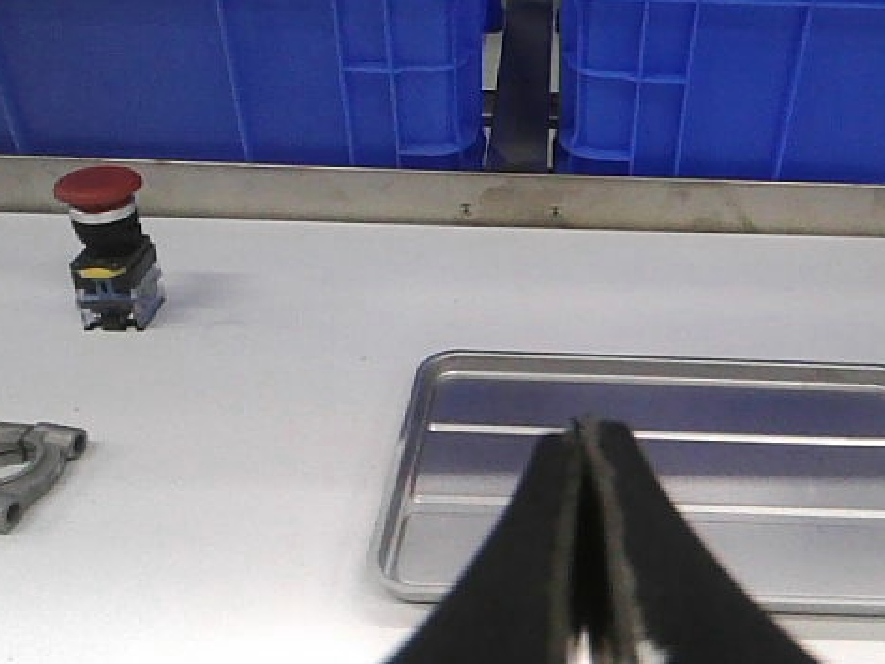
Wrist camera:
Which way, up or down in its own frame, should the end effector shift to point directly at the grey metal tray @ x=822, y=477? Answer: down
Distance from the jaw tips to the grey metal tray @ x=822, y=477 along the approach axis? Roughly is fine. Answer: approx. 232 millimetres
